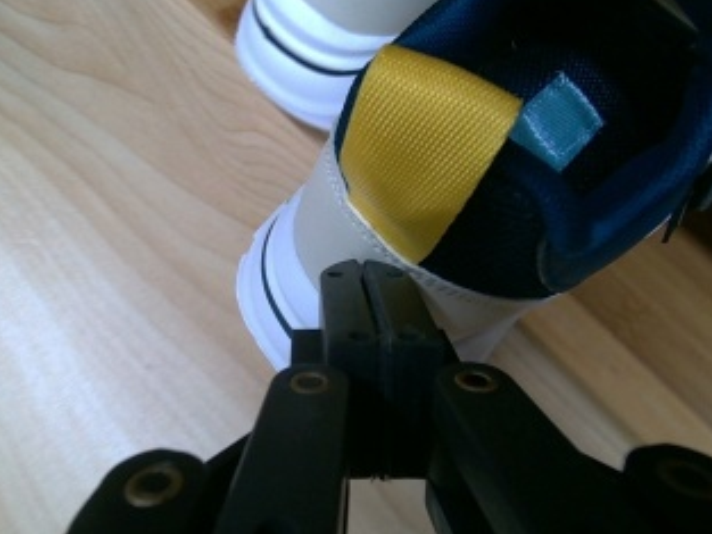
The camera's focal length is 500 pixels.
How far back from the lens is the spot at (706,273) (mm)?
203 millimetres
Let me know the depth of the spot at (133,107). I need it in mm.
208 millimetres
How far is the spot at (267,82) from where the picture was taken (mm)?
182 millimetres
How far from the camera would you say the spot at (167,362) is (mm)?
177 millimetres
